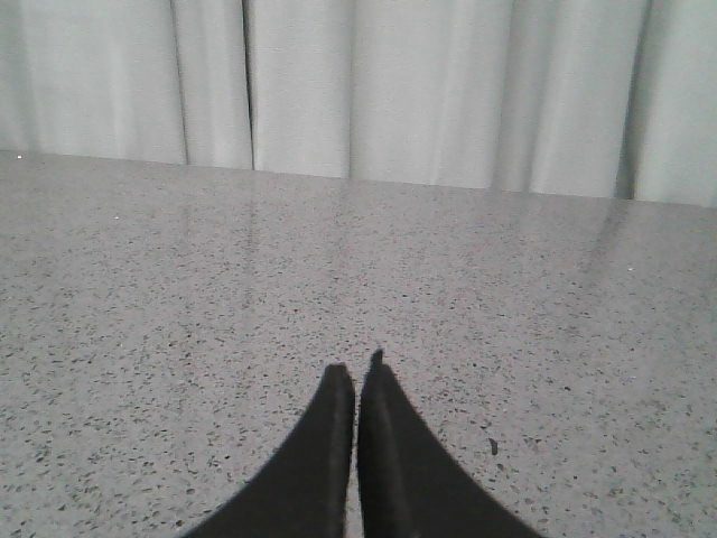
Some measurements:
If I'm looking through this camera, how far away is the surface at (489, 64)?
About 55.0 centimetres.
Q: distance between the surface at (489, 64) and the surface at (412, 89)?
About 8.0 centimetres.
Do you think the surface at (231, 332) or the surface at (469, 79) is closer to the camera?
The surface at (231, 332).
Is the surface at (87, 327) further back in the scene than the surface at (62, 409)?
Yes.
So is the surface at (93, 254) further from the camera than 20 centimetres, would you say?
Yes.
